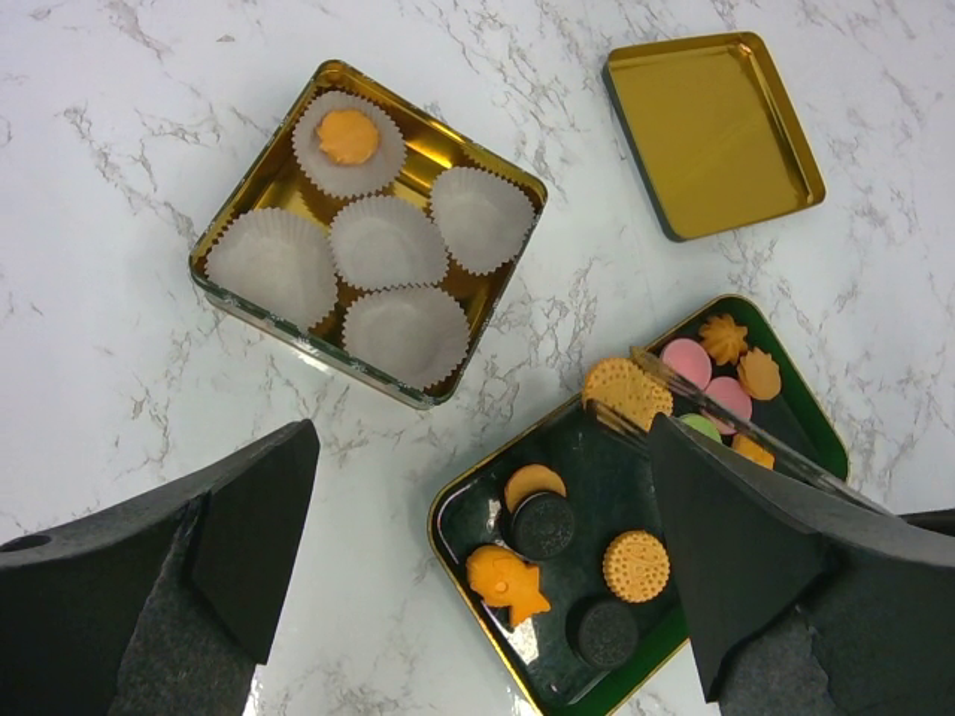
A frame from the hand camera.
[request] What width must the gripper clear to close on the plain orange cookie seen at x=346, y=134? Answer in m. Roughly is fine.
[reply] 0.04 m
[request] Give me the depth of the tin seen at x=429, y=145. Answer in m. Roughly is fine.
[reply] 0.41 m
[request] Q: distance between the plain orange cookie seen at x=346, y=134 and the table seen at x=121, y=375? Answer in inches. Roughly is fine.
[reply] 8 in
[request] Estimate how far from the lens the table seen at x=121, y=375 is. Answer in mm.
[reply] 353 mm
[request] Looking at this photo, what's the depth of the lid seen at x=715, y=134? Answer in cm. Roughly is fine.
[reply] 52 cm
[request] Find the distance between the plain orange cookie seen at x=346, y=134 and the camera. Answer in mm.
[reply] 389 mm
